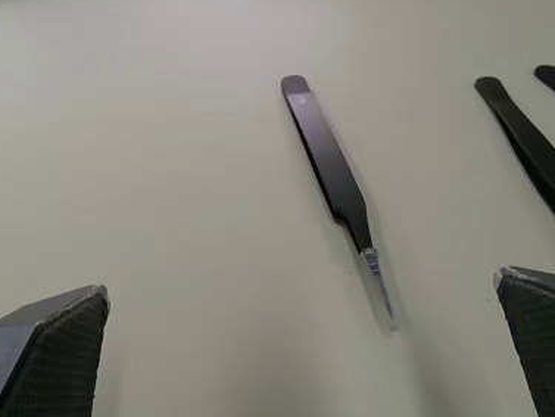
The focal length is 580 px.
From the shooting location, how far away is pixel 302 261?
0.158 meters

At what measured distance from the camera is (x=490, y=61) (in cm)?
23.2

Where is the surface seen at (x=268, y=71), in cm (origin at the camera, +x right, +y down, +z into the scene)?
(-0.4, -5.4, 23.1)

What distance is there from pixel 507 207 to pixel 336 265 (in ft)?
0.184

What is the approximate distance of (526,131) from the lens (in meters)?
0.197

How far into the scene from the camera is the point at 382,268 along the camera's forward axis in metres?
0.156

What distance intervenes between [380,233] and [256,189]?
0.040m

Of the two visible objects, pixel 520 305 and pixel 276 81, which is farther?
pixel 276 81

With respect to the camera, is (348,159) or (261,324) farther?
(348,159)

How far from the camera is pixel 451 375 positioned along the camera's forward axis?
0.132 m

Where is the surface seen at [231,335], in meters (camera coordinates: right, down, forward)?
(-0.011, 0.031, 0.139)

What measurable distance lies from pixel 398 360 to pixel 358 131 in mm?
90

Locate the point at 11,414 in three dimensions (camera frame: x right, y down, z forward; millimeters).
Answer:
(-29, 23, 61)

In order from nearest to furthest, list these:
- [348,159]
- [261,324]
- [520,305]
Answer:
[520,305] < [261,324] < [348,159]

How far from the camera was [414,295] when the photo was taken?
149 mm

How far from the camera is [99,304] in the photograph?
0.098 meters

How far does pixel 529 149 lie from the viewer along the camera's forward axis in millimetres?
189

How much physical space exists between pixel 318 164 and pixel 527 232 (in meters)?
0.064

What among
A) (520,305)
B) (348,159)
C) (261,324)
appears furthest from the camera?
(348,159)

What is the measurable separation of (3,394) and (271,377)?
0.077m

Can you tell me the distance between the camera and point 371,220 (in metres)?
0.169

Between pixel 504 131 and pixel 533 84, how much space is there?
0.033 m
